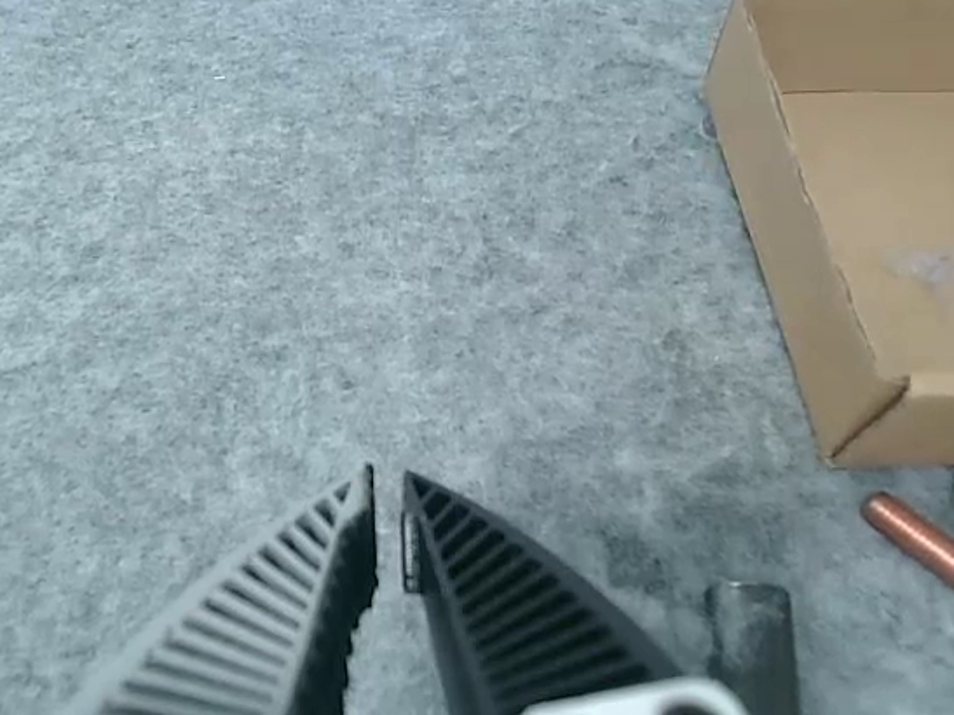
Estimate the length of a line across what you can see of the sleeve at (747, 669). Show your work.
Physical size ≈ 1.8 cm
Endpoints: (707, 672), (795, 666)
Size in pixels = √((795 − 707)² + (672 − 666)²) = 88 px
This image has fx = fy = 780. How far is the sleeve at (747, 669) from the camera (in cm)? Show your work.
Depth = focal length × physical size ÷ size in pixels = 780 × 1.8 ÷ 88 = 16.0 cm
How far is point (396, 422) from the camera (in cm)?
19.2
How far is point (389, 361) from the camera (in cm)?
20.0
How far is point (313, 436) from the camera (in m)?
0.191
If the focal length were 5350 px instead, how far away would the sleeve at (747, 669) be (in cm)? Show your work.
Depth = focal length × physical size ÷ size in pixels = 5350 × 1.8 ÷ 88 = 109.4 cm
